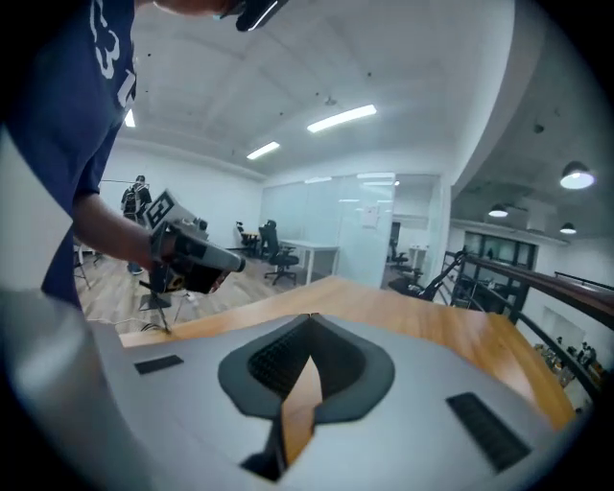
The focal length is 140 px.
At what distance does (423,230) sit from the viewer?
4.24m

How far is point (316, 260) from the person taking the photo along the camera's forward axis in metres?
3.77

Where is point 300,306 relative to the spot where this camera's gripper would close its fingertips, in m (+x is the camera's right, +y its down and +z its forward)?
(-0.029, 0.181, 0.417)

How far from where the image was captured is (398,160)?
247.3 cm

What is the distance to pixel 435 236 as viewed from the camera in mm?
2300

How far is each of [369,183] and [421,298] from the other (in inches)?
96.33

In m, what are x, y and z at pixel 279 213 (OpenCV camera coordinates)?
(-1.021, -1.049, 4.742)

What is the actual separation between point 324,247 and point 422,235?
3899 mm

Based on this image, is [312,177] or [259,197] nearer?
[312,177]

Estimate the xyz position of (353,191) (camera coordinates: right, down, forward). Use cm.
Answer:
(98.8, -121.8, 312.9)

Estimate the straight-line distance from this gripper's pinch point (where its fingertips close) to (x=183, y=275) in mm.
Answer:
231

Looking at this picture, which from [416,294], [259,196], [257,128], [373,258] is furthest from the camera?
[259,196]

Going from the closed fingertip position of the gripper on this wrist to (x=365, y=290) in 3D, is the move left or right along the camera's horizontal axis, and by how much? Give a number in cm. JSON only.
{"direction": "right", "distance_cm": 29.6}

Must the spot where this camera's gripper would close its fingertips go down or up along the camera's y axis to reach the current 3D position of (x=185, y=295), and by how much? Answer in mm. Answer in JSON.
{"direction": "down", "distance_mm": 646}

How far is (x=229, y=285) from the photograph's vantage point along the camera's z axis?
220.2cm

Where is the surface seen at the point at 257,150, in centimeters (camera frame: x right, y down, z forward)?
(-138.1, -249.0, 330.4)

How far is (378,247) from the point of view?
2783 millimetres

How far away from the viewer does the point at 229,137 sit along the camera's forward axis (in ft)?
12.37

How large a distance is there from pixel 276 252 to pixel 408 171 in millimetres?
3093

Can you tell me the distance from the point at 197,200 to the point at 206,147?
1798mm

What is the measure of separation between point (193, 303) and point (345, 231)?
10.127ft

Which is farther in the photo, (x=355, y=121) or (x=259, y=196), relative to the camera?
(x=259, y=196)

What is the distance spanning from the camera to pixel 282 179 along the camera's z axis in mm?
4720

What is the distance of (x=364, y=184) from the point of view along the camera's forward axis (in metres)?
2.97

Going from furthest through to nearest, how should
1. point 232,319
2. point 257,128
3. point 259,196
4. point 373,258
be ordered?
point 259,196, point 257,128, point 373,258, point 232,319

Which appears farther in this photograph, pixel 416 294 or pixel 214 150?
pixel 214 150

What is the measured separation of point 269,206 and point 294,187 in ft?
4.38
